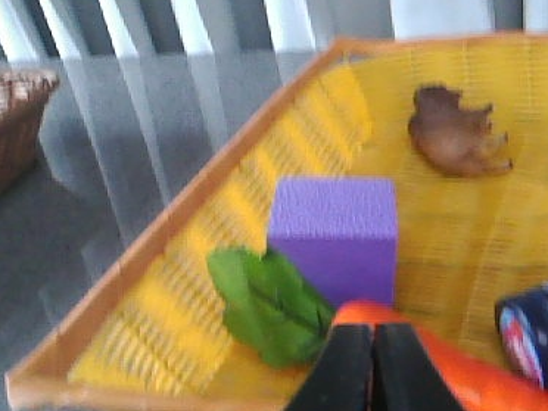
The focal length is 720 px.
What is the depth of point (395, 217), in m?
0.347
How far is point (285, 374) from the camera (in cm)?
33.5
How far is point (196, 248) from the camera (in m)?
0.355
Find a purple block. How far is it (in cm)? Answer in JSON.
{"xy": [335, 224], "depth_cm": 33.9}
